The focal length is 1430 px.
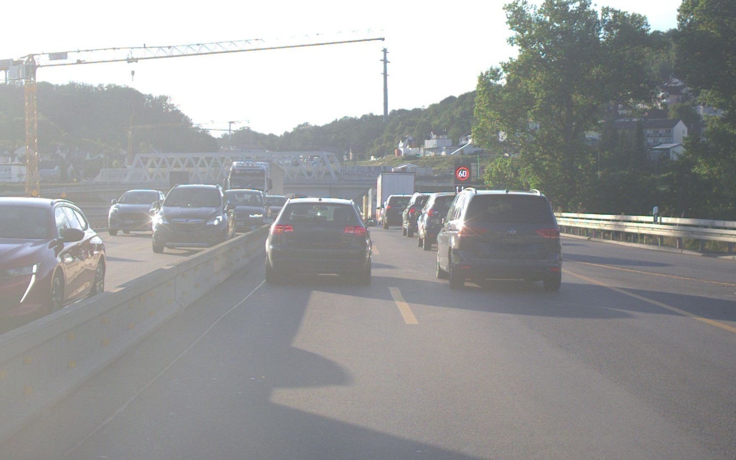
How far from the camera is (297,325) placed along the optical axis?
16.1 meters

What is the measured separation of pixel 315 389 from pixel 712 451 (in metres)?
3.50

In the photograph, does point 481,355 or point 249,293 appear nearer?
point 481,355

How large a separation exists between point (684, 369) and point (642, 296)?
8776 mm

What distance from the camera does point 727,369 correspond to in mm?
12645

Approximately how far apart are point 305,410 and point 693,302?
11.9 m

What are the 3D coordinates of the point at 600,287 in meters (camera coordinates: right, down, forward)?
(3.88, 0.95, 23.88)

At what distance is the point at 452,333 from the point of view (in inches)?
614

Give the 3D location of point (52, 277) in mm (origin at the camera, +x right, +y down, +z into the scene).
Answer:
(-3390, 506, 15377)

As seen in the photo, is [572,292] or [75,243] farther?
[572,292]

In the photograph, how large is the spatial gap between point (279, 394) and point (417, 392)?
3.53 feet

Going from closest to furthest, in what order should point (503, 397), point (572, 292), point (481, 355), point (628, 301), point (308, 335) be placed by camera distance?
point (503, 397), point (481, 355), point (308, 335), point (628, 301), point (572, 292)

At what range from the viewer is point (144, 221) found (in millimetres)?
48153

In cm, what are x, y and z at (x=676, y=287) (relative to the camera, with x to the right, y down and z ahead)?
(515, 96, 2396)

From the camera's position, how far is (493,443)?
8.66m

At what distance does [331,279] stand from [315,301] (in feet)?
15.6

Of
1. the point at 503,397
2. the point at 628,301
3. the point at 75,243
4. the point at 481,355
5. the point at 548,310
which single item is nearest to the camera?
the point at 503,397

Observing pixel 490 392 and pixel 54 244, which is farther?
pixel 54 244

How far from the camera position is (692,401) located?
35.4 ft

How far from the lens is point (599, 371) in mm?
12299

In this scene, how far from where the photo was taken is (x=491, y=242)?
21935 millimetres

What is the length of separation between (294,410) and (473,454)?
2055mm

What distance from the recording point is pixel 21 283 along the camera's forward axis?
49.8ft
